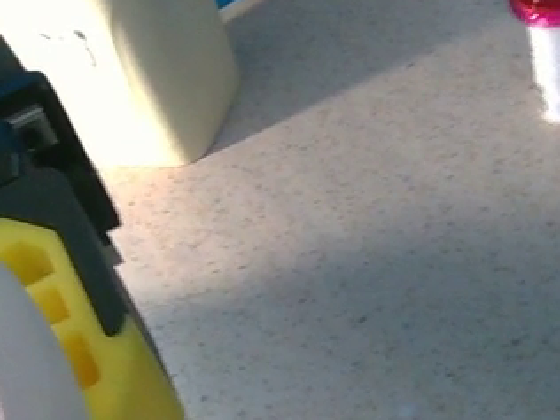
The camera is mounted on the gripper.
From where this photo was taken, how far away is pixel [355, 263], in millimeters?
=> Approximately 444 mm.
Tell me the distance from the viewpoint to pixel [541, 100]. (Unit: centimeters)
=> Depth: 47.1 cm.
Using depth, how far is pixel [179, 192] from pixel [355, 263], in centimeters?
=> 16.2 cm or so.
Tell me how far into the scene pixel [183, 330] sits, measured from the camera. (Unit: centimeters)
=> Estimated at 44.5 cm.
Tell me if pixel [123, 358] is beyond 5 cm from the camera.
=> yes
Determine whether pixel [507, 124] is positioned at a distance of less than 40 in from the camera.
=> yes
